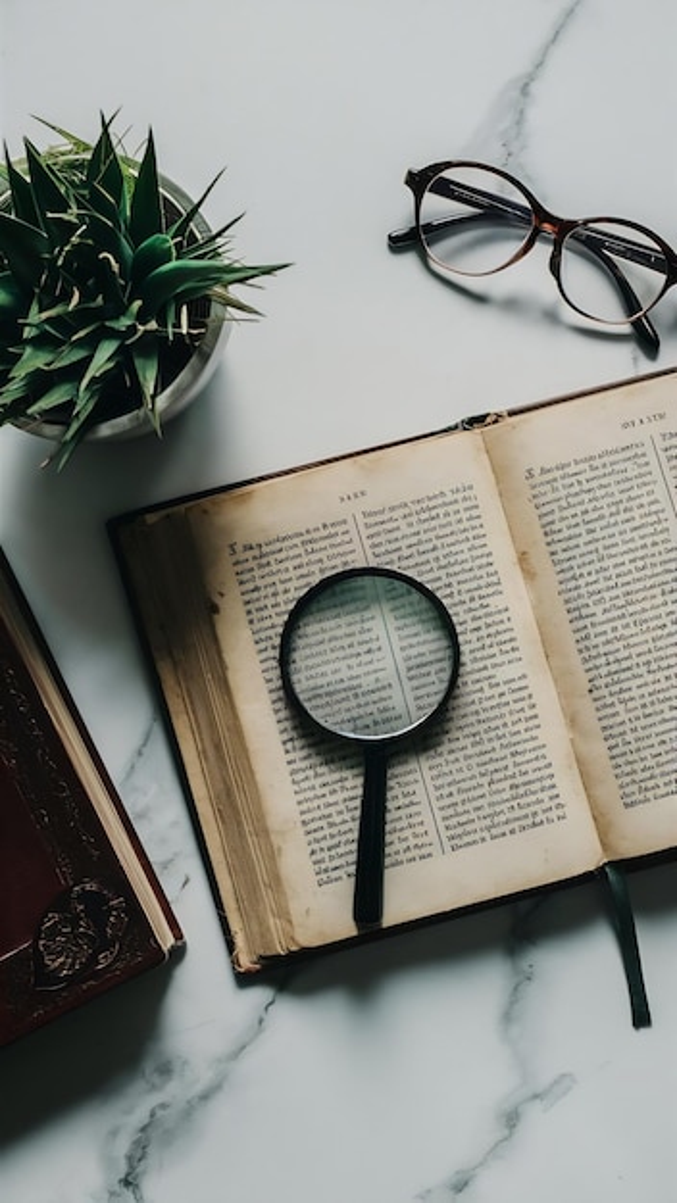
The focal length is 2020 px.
How much length does the magnifying glass at 368,683 have (mm)?
about 168 mm

How much length does the magnifying glass black handle at 372,840 have (mm)?
about 84 mm

How much length does the book page at 487,729 have (mm)?
about 219 mm

If I drew a straight line from the book page at 487,729 to the magnifying glass black handle at 372,840, how long would it be (mm)?
about 76 mm

Would the book page at 487,729 make it through a 300 mm-wide passage?
yes

